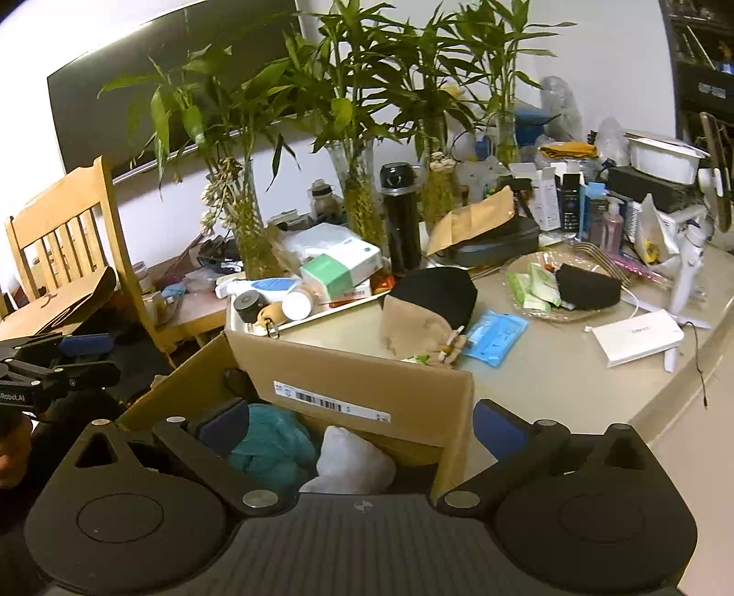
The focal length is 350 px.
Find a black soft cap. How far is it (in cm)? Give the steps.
Location: (436, 293)
Endpoints: (382, 305), (470, 320)
Apparent size = √((470 − 382)² + (320 − 305)²) = 89 px
Actual size ≈ 13.3 cm
Distance from the camera = focal length × actual size ÷ apparent size = 350 × 13.3 ÷ 89 = 52.3 cm
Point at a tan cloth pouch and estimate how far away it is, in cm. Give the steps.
Location: (417, 330)
Endpoints: (382, 306), (470, 320)
Apparent size = √((470 − 382)² + (320 − 306)²) = 89 px
Actual size ≈ 13.2 cm
Distance from the camera = focal length × actual size ÷ apparent size = 350 × 13.2 ÷ 89 = 51.9 cm
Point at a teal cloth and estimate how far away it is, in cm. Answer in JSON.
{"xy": [271, 444], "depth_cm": 30.1}
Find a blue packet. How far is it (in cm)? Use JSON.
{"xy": [493, 337], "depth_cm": 50.2}
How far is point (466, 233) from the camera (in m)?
0.639
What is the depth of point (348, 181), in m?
0.707
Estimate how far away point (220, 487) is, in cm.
5.9
